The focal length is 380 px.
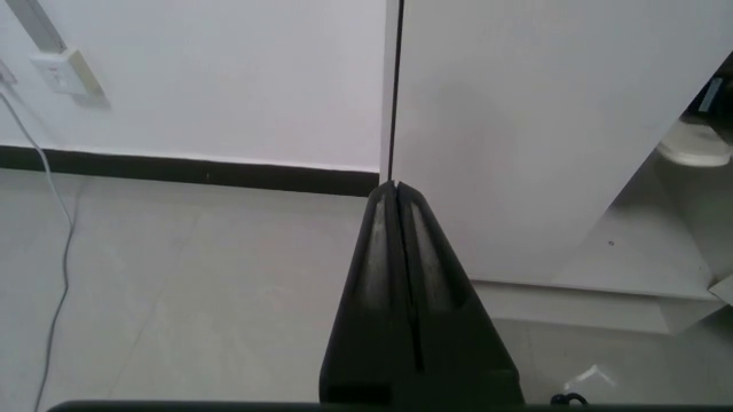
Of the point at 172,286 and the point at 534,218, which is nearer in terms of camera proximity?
the point at 534,218

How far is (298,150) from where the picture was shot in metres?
0.674

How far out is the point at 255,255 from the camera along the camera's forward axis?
2.161ft

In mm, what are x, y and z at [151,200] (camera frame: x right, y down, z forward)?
(-416, -20, 722)

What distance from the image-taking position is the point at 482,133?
1.051 ft

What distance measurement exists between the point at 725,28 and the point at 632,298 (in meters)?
0.497

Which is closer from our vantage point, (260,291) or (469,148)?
(469,148)

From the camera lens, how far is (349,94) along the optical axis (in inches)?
22.88

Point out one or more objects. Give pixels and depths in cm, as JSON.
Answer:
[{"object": "pale tile floor", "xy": [172, 299], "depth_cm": 61.0}]

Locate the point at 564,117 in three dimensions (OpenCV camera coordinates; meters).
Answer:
(0.162, -0.077, 0.300)

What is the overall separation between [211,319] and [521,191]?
49.8 centimetres

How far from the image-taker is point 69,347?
0.564 metres

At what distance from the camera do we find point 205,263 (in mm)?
648

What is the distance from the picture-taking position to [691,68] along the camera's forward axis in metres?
0.260

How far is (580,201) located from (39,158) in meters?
0.937

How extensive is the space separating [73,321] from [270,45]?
533 millimetres

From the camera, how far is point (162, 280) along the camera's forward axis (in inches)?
24.74

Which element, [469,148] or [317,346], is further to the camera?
[317,346]
